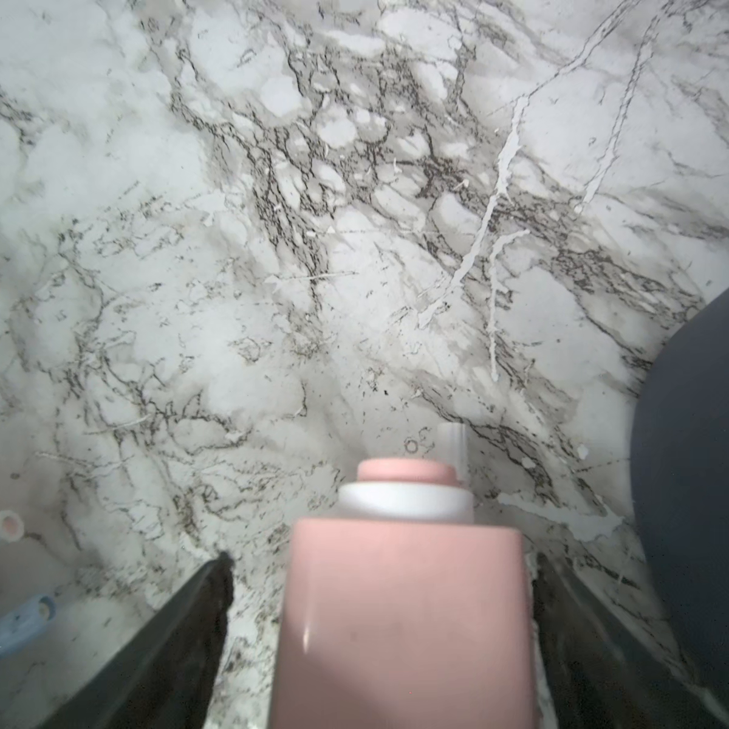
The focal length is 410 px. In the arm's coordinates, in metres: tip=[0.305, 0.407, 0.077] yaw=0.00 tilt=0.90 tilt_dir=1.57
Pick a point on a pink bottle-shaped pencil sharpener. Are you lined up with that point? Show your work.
Pink bottle-shaped pencil sharpener: at (406, 619)
Spot straight below the gripper: (386, 586)
Gap right in the image: about 0.004 m
Gap up in the image: about -0.004 m
Image right, in the arm's axes = (cos(yaw), sin(yaw)) = (cos(0.00), sin(0.00)) = (1.000, 0.000)
Image up, in the arm's axes = (-sin(yaw), cos(yaw)) = (0.000, 1.000)
Move = gap right * image right + gap up * image up = 0.004 * (1.000, 0.000) + (-0.004) * (0.000, 1.000) = (0.004, -0.004) m
New position = tip + move = (0.305, 0.407) + (0.004, -0.004) = (0.309, 0.403) m
Length of the move = sqrt(0.004^2 + (-0.004)^2) = 0.006 m
Lined up (within 0.02 m)? 0.006 < 0.02, so yes
